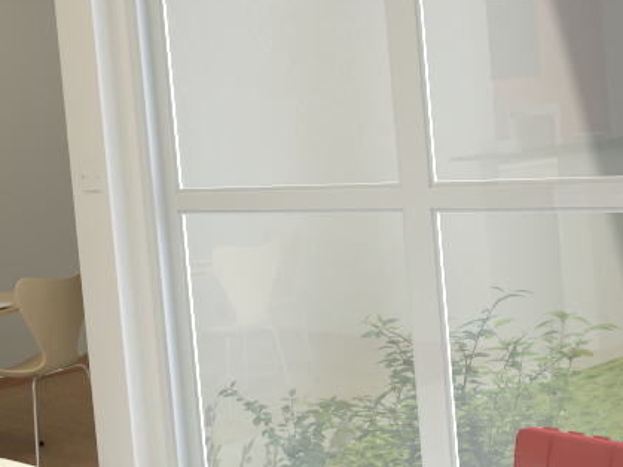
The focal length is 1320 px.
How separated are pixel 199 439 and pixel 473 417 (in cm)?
142

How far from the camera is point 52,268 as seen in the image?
27.8 ft

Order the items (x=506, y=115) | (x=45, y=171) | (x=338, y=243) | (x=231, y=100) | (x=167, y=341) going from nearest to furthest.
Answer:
(x=506, y=115) < (x=338, y=243) < (x=231, y=100) < (x=167, y=341) < (x=45, y=171)

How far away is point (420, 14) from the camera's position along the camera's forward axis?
3970 millimetres

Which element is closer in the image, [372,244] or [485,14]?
[485,14]

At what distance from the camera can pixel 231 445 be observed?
16.2 feet

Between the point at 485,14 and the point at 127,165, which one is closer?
the point at 485,14

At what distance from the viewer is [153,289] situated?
5073 millimetres

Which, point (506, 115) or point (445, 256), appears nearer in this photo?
point (506, 115)

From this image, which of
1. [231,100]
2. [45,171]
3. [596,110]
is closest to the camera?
[596,110]

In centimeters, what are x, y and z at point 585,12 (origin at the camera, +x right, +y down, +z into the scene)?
(74, -60, 353)

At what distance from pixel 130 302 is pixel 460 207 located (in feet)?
5.52

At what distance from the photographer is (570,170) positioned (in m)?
3.63

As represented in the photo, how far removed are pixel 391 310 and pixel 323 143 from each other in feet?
1.98

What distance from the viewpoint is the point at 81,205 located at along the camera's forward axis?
521cm

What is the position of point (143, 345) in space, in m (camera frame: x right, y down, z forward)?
(-0.65, 0.43, 5.17)

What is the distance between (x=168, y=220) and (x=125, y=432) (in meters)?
0.85

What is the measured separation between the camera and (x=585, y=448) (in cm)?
264

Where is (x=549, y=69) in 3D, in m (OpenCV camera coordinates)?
(0.67, -0.46, 3.64)

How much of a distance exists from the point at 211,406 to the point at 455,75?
1767 millimetres

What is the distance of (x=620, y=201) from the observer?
351 cm

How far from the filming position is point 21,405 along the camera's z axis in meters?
7.67

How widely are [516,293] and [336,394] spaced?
90 cm
